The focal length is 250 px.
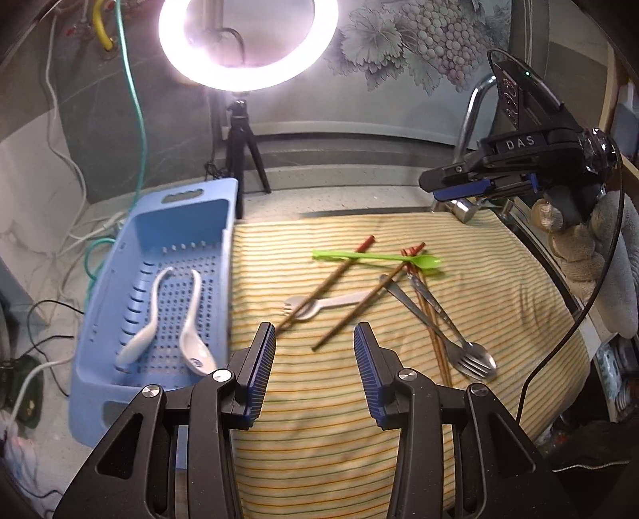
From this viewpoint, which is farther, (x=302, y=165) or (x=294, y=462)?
(x=302, y=165)

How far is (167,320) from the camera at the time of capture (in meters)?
0.268

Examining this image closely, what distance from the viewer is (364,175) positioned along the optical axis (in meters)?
0.517

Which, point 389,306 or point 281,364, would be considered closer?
point 281,364

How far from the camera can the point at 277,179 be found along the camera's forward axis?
484 mm

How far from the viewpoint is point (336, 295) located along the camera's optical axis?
0.281 metres

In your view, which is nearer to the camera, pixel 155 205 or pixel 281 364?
pixel 281 364

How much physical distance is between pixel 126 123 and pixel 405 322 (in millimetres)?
583

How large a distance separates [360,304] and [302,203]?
27.2 centimetres

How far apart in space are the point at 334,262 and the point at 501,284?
262 mm

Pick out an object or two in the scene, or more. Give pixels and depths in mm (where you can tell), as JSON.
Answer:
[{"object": "metal fork", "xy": [471, 359], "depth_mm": 216}, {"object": "black tripod", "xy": [240, 152], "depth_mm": 365}, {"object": "blue slotted tray", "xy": [120, 280], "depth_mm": 252}, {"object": "striped cloth", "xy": [320, 419], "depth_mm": 183}, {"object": "lit ring light", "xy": [248, 40]}, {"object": "white plastic fork", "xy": [320, 306], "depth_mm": 267}]

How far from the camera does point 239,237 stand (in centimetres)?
33.3

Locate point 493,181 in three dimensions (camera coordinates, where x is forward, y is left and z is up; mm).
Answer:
(179, -170, 80)

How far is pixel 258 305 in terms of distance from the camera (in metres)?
0.263

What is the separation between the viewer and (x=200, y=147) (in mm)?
403

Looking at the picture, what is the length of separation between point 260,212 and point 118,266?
0.888 feet

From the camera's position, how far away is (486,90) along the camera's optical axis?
0.255 m

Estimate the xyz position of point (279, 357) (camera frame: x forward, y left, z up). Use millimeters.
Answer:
(222, 34, -89)
